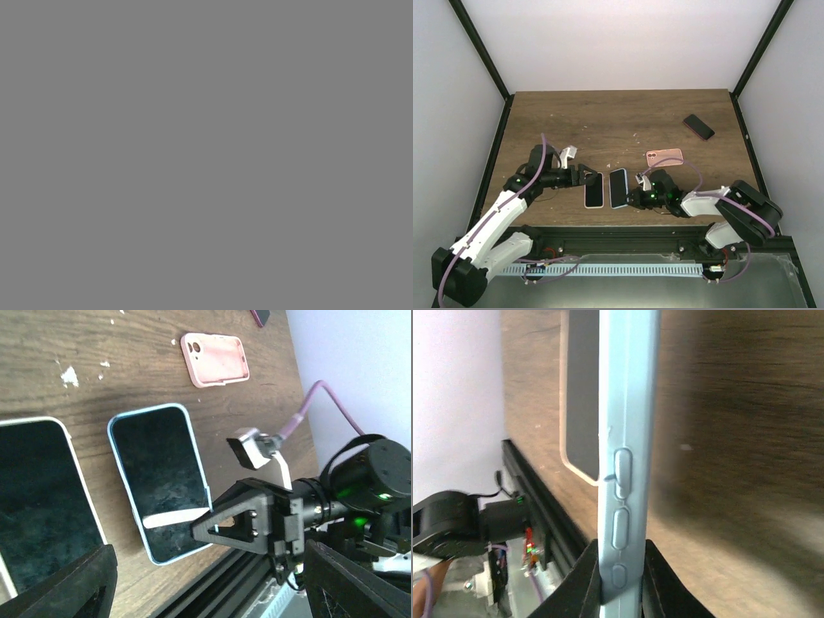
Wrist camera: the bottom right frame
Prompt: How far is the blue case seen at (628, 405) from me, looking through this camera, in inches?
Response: 2.3 in

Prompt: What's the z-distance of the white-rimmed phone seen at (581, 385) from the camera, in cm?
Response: 18.2 cm

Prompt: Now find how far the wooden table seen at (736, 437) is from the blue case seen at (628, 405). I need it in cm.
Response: 5.9 cm

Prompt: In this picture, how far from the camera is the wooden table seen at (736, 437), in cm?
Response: 9.8 cm

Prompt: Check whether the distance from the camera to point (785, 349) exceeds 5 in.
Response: no

